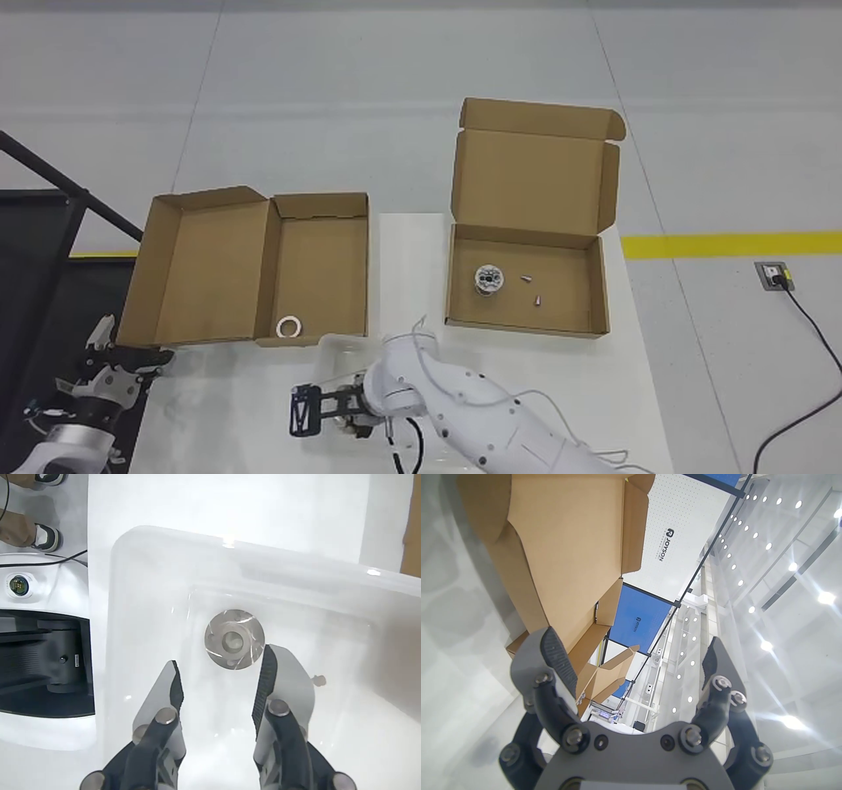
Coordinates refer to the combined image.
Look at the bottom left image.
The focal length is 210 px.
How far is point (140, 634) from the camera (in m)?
0.220
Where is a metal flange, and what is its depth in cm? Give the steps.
Pixel: (235, 639)
Edges: (204, 639), (264, 639)
Span in pixels = 264 - 204 = 60 px
Physical span ~ 5.7 cm
Depth = focal length * physical span / span in pixels = 210 * 5.7 / 60 = 19.9 cm
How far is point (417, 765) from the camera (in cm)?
20.6
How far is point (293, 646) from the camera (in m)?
0.201
